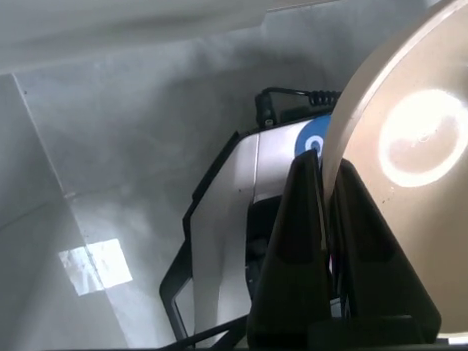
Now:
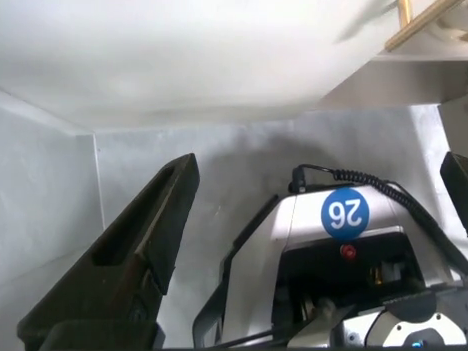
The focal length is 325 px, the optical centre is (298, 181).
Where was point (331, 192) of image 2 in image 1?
[306, 123]
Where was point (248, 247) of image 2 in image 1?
[208, 201]
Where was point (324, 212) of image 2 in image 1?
[299, 150]
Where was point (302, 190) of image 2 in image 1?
[269, 123]
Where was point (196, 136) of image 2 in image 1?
[142, 61]
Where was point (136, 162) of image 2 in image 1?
[75, 103]
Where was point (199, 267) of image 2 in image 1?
[178, 213]
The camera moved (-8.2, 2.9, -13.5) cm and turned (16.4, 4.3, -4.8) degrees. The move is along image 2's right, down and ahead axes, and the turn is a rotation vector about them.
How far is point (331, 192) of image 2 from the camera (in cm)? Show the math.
In image 1: (306, 123)
Lens distortion: small
Without the rotation = (306, 123) rotated by (-16.4, -4.3, 4.8) degrees = (282, 217)
Shift in x = 282 - 331 = -49 px
Pixels from centre = 282 - 298 = -16 px
Depth = (focal length · move right - pixels from centre · move ahead) / shift = (325 · (-8.2) - (-16) · (-13.5)) / (-49) = (-2665 - 216) / (-49) = -2881 / (-49) = 58.8 cm
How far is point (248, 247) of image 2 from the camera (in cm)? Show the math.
In image 1: (208, 201)
Lens distortion: small
Without the rotation = (208, 201) rotated by (-16.4, -4.3, 4.8) degrees = (169, 291)
Shift in x = 169 - 248 = -79 px
Pixels from centre = 169 - 298 = -129 px
Depth = (focal length · move right - pixels from centre · move ahead) / shift = (325 · (-8.2) - (-129) · (-13.5)) / (-79) = (-2665 - 1741.5) / (-79) = -4406.5 / (-79) = 55.8 cm
